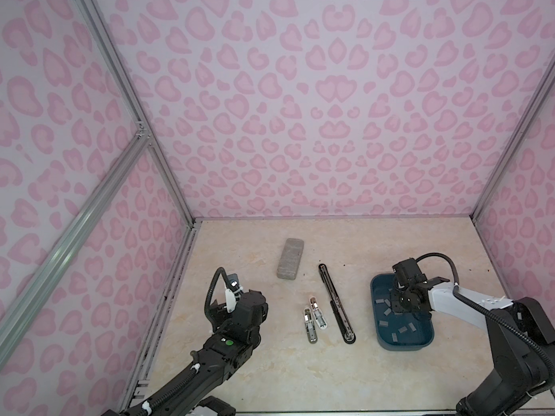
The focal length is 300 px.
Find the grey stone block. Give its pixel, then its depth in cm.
(289, 263), 105.1 cm
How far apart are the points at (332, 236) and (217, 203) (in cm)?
48.6
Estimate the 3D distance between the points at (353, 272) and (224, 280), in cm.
52.1
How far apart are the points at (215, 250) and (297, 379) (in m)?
0.574
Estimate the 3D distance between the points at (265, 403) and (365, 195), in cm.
80.4
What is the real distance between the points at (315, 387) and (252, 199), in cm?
72.9
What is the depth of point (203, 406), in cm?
65.1
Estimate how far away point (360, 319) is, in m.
0.952
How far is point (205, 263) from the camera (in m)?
1.098
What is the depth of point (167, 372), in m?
0.852
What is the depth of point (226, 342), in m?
0.614
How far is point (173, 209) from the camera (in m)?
1.166
